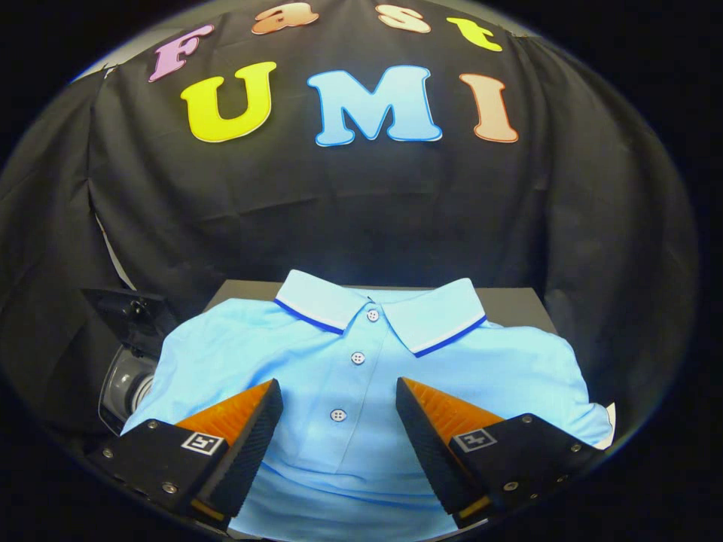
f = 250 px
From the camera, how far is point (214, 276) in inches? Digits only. 30.8
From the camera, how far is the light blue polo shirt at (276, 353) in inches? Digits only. 6.6
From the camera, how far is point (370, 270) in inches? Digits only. 32.3
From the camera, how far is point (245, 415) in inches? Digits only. 3.5
